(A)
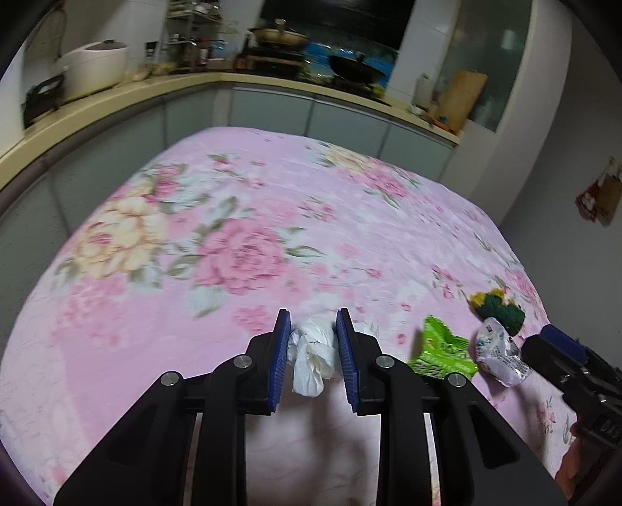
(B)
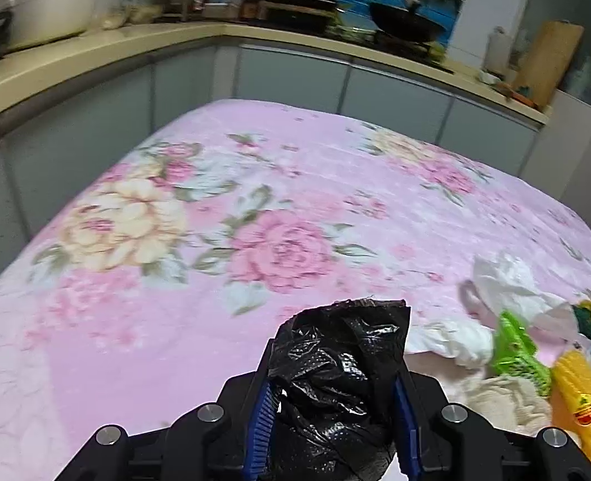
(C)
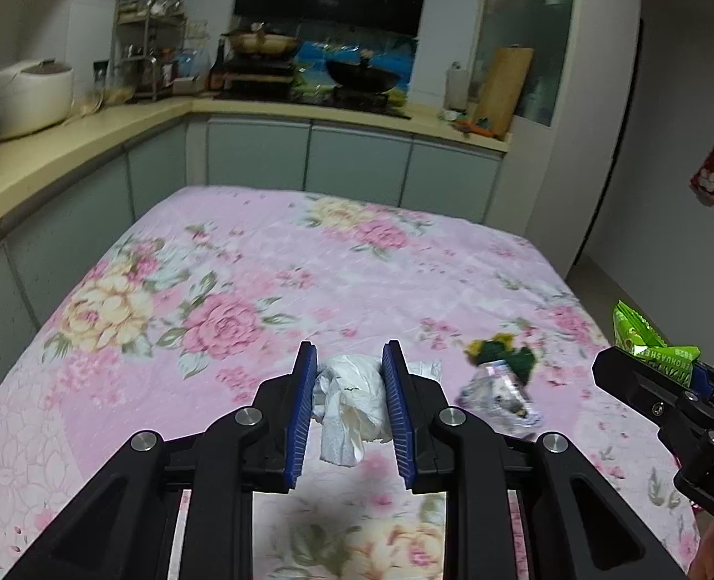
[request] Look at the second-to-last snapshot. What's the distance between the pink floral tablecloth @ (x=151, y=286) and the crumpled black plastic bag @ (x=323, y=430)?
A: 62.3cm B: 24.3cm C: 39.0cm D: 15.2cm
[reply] D: 15.2cm
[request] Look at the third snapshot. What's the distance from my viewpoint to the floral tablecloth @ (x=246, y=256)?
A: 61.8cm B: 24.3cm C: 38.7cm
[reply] C: 38.7cm
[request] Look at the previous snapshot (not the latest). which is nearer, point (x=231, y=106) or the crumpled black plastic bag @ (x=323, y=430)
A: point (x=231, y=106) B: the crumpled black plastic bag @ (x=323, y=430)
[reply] B: the crumpled black plastic bag @ (x=323, y=430)
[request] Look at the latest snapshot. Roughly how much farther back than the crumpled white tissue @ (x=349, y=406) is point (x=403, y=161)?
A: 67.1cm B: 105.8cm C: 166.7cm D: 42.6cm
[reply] B: 105.8cm
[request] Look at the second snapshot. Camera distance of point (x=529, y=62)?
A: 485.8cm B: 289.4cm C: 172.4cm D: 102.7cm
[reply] D: 102.7cm
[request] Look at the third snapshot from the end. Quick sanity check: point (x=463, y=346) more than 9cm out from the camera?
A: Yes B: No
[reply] A: Yes
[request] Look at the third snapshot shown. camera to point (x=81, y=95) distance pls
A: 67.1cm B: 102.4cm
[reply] A: 67.1cm
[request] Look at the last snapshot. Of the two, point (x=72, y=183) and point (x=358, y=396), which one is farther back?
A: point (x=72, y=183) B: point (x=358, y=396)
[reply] A: point (x=72, y=183)
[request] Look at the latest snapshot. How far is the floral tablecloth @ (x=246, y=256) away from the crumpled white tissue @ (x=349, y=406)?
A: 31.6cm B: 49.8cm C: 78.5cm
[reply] A: 31.6cm
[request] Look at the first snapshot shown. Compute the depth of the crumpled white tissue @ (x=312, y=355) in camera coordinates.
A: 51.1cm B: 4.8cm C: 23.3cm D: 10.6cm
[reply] D: 10.6cm
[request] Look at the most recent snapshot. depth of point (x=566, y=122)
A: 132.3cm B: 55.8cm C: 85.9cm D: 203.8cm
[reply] C: 85.9cm
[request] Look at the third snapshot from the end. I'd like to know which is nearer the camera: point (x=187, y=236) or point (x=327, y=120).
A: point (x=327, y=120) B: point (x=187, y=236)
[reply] B: point (x=187, y=236)
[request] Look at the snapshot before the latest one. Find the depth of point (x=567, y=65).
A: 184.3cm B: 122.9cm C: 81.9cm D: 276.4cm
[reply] C: 81.9cm
